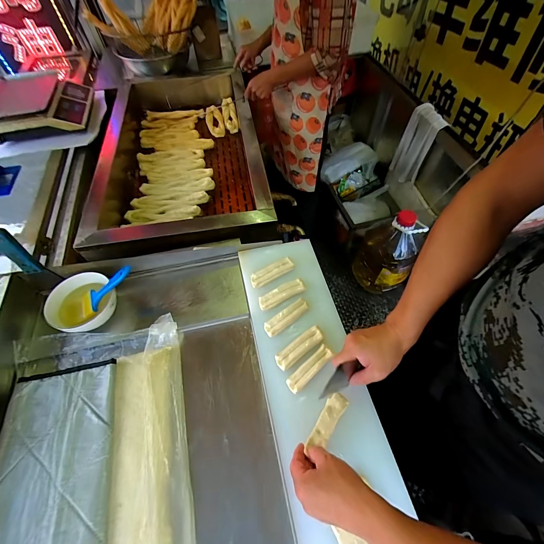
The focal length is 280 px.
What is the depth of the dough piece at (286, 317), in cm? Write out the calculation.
Edge pixels: (265, 332), (307, 302)
Real size parallel to the image plane ≈ 10.7 cm
Size in the image = √((307 − 265)² + (332 − 302)²) = 52 px
Depth = focal length × real size / size in the image = 280 × 10.7 / 52 = 57.6 cm
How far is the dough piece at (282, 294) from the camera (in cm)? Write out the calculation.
Edge pixels: (259, 306), (303, 282)
Real size parallel to the image plane ≈ 11.1 cm
Size in the image = √((303 − 259)² + (306 − 282)²) = 50 px
Depth = focal length × real size / size in the image = 280 × 11.1 / 50 = 62.2 cm
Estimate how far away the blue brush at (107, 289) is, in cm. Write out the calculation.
Edge pixels: (125, 266), (84, 314)
Real size parallel to the image plane ≈ 13.3 cm
Size in the image = √((125 − 84)² + (314 − 266)²) = 63 px
Depth = focal length × real size / size in the image = 280 × 13.3 / 63 = 59.1 cm
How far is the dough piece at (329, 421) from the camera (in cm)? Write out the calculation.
Edge pixels: (335, 393), (307, 449)
Real size parallel to the image plane ≈ 10.5 cm
Size in the image = √((335 − 307)² + (449 − 393)²) = 63 px
Depth = focal length × real size / size in the image = 280 × 10.5 / 63 = 46.7 cm
